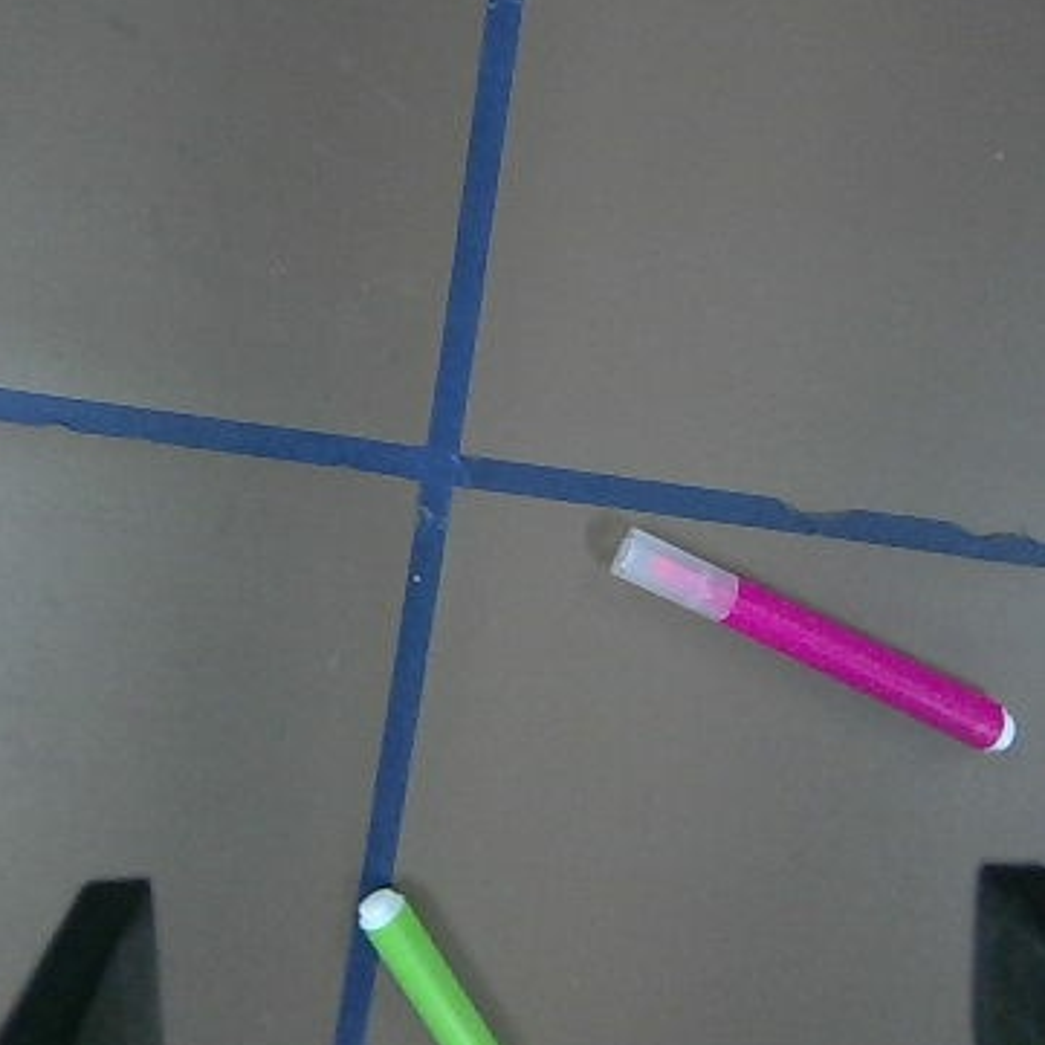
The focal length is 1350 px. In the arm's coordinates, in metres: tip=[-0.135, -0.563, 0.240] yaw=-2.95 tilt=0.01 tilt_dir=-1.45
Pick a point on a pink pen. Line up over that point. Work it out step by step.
Pink pen: at (756, 612)
Going straight down, the gripper lands at: (499, 526)
Gap right in the image ≈ 0.075 m
Gap up in the image ≈ -0.026 m
Image right, in the arm's axes = (cos(yaw), sin(yaw)) = (cos(-2.95), sin(-2.95)) = (-0.982, -0.190)
Image up, in the arm's axes = (-sin(yaw), cos(yaw)) = (0.190, -0.982)
Move = gap right · image right + gap up · image up = 0.075 · (-0.982, -0.190) + (-0.026) · (0.190, -0.982) = (-0.079, 0.011) m
Goal = tip + move = (-0.135, -0.563) + (-0.079, 0.011) = (-0.214, -0.552) m
Distance to move = √((-0.079)² + 0.011²) = 0.080 m
Lined up already (within 0.02 m)? 0.080 ≥ 0.02, so no
